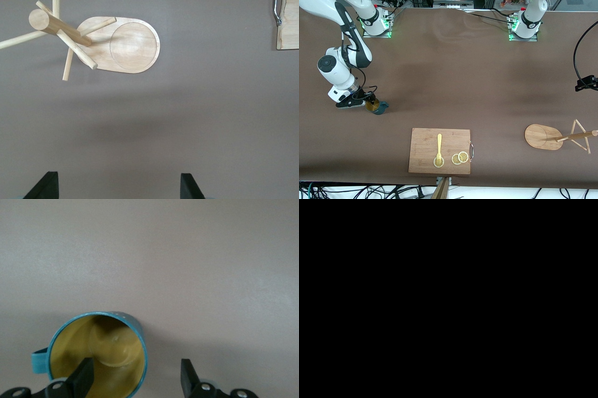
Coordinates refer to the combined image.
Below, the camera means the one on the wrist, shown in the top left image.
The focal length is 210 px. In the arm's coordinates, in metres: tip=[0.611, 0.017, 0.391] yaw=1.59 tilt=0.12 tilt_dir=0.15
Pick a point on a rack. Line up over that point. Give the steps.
Rack: at (132, 47)
Spot straight below the gripper: (127, 90)
Gap right in the picture: about 0.015 m
Gap up in the picture: about 0.110 m
Picture right, in the arm's axes = (cos(yaw), sin(yaw)) = (cos(1.59), sin(1.59)) = (-0.019, 1.000)
Picture up, in the arm's axes = (-sin(yaw), cos(yaw)) = (-1.000, -0.019)
Move = gap right * picture right + gap up * picture up = 0.015 * (-0.019, 1.000) + 0.110 * (-1.000, -0.019) = (-0.110, 0.013) m
New position = tip + move = (0.611, 0.017) + (-0.110, 0.013) = (0.501, 0.030) m
Length of the move = sqrt((-0.110)^2 + 0.013^2) = 0.111 m
Lined up already (within 0.02 m)? 0.111 >= 0.02, so no
